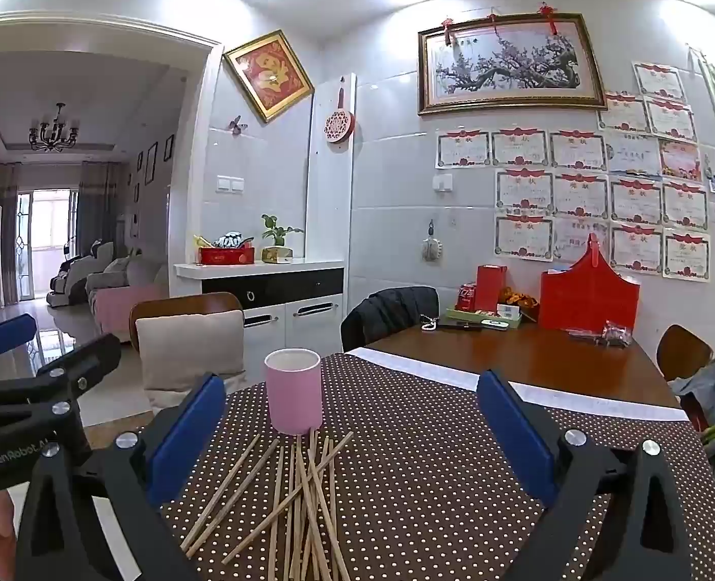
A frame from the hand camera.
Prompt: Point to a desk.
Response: 451,479

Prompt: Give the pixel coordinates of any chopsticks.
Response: 298,500

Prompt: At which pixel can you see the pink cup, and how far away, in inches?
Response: 294,389, 15.9 in

